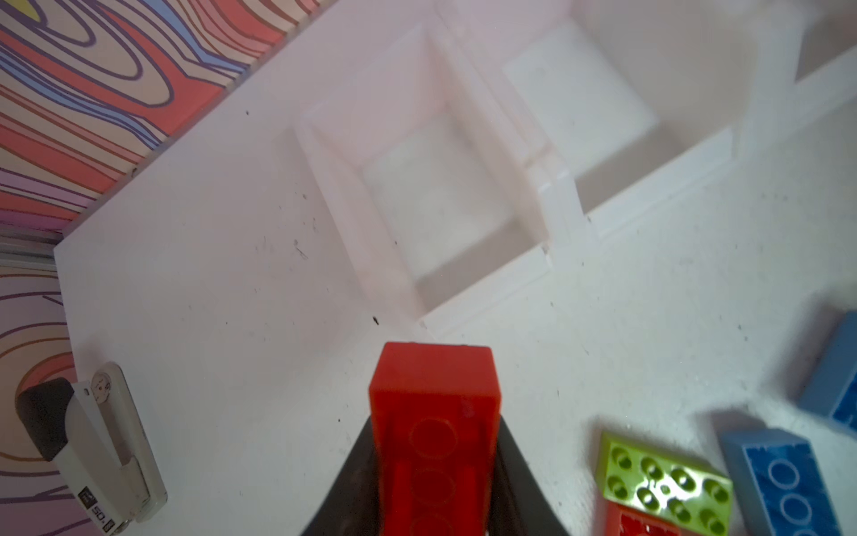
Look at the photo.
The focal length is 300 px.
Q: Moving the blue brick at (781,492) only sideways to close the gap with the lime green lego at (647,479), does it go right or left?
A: left
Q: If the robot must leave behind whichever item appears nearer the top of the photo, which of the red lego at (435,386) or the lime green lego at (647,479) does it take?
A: the lime green lego
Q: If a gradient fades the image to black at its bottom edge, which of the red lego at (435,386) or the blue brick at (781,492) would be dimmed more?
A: the blue brick
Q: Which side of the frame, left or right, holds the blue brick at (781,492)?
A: right
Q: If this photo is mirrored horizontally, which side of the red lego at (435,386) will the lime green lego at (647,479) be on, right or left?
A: left
